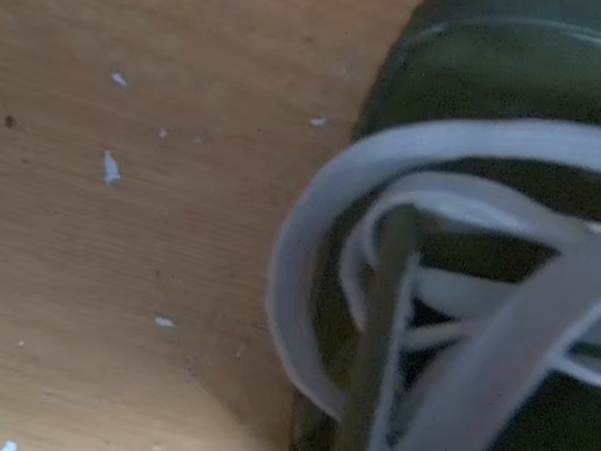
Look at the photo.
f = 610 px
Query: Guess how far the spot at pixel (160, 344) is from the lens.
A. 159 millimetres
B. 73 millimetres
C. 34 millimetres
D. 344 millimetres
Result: A
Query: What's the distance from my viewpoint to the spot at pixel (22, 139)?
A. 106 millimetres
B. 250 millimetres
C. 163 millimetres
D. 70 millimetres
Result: C
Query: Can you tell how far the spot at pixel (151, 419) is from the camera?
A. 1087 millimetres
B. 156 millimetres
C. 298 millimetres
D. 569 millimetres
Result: B
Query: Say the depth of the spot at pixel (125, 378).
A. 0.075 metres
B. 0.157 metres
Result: B
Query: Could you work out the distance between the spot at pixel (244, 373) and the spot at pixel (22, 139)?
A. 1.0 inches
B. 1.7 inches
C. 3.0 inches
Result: C
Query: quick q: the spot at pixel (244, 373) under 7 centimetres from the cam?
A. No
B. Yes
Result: A
